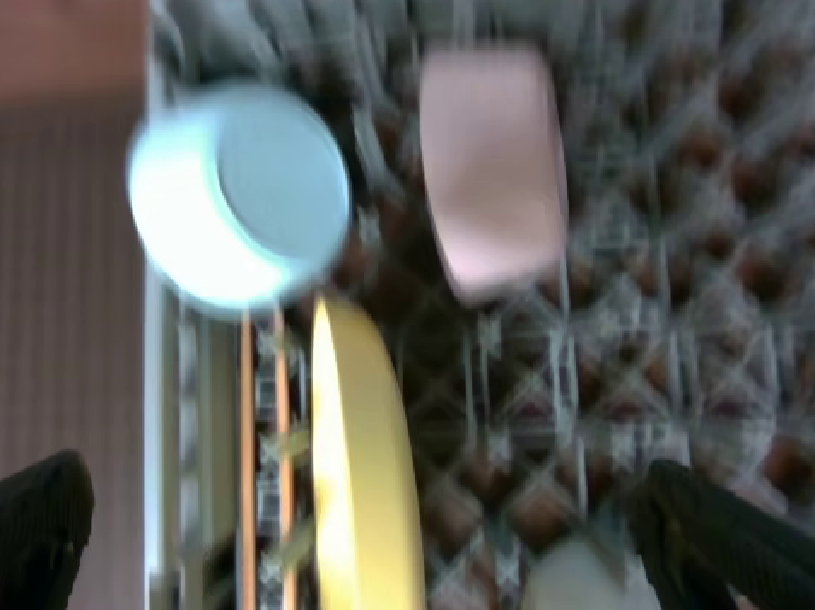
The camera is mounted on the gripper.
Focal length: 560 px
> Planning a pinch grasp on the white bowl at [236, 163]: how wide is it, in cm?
Approximately 11.1 cm
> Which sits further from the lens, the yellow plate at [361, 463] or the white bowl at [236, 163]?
The white bowl
